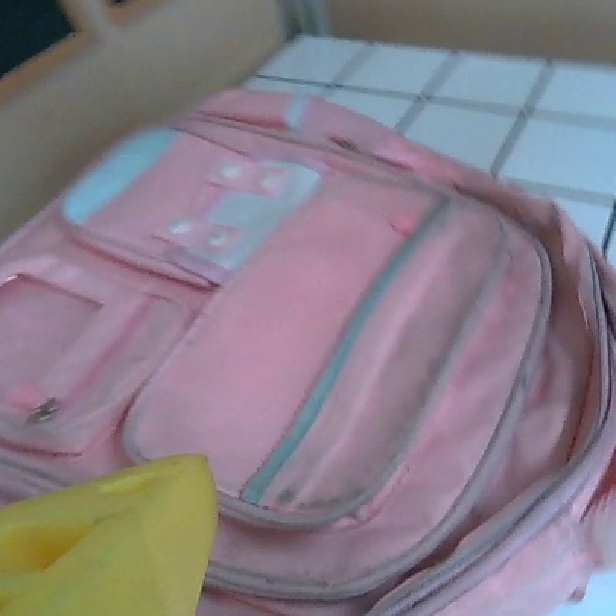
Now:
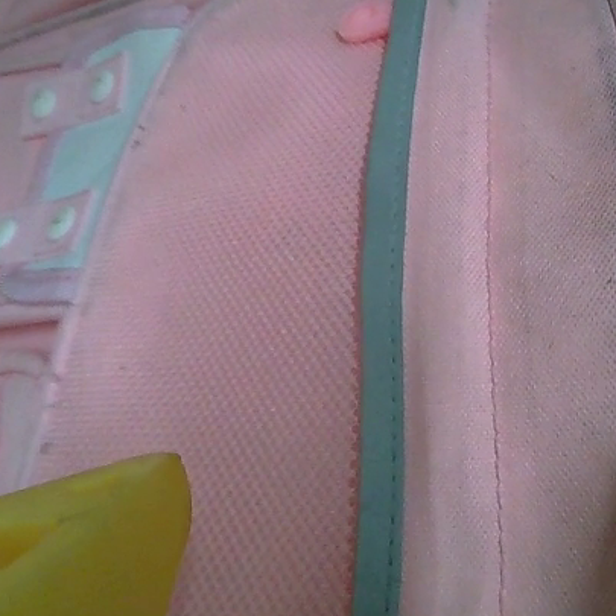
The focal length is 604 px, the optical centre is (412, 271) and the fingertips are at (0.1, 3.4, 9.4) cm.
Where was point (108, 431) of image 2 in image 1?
[222, 347]
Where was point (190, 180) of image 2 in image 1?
[302, 255]
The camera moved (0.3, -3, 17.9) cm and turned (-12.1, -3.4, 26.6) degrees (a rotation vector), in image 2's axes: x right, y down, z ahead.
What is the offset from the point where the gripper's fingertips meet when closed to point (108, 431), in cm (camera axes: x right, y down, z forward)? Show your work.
In image 1: (222, 347)
Lens distortion: small
Corrected for the turn = (222, 347) rotated by (12.1, 3.4, -26.6) degrees = (286, 290)
Disparity in x = 286 - 108 = 178 px
Pixels from centre = 286 - 412 = -126 px
Depth = (focal length * move right - pixels from centre * move ahead) / disparity = (604 * 0.3 - (-126) * 17.9) / 178 = (181.2 - (-2255.4)) / 178 = 2436.6 / 178 = 13.7 cm
Right of the camera = (x - centre x) * depth / focal length = (108 - 412) * 13.7 / 604 = -6.9 cm
Down from the camera = (y - centre y) * depth / focal length = (431 - 271) * 13.7 / 604 = 3.6 cm
From the fingertips = (right, down, depth) - fingertips = (-6.9, 3.6, 13.7) - (0.1, 3.4, 9.4) = (-7.0, 0.2, 4.3) cm
Between the fingers? no
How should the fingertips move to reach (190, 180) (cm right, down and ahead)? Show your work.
In image 1: (302, 255)
Lens distortion: small
Corrected for the turn = (302, 255) rotated by (12.1, 3.4, -26.6) degrees = (311, 174)
Disparity in x = 311 - 190 = 121 px
Pixels from centre = 311 - 412 = -101 px
Depth = (focal length * move right - pixels from centre * move ahead) / disparity = (604 * 0.3 - (-101) * 17.9) / 121 = (181.2 - (-1807.9)) / 121 = 1989.1 / 121 = 16.4 cm
Right of the camera = (x - centre x) * depth / focal length = (190 - 412) * 16.4 / 604 = -6.0 cm
Down from the camera = (y - centre y) * depth / focal length = (180 - 271) * 16.4 / 604 = -2.5 cm
From the fingertips = (right, down, depth) - fingertips = (-6.0, -2.5, 16.4) - (0.1, 3.4, 9.4) = (-6.1, -5.9, 7.0) cm
Between the fingers? no
